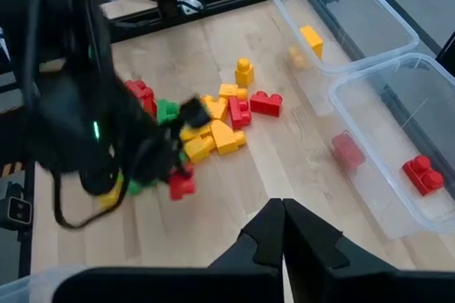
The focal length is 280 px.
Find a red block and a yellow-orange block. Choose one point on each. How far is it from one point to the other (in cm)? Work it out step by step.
Red block: at (427, 179), depth: about 47.3 cm
Yellow-orange block: at (244, 68), depth: about 60.0 cm
Offset across the image: about 38.7 cm
Depth offset = 60.0 - 47.3 = 12.7 cm
Straight-line distance = sqrt(offset across the image^2 + depth offset^2) = sqrt(38.7^2 + 12.7^2) = 40.7 cm
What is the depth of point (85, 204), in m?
0.519
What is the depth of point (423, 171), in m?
0.484
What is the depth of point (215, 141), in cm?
53.8
